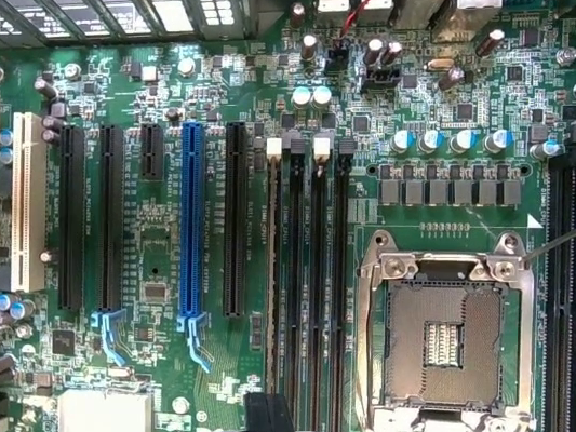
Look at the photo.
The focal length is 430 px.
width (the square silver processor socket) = 47 millimetres
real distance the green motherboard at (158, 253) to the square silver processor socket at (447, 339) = 142 millimetres
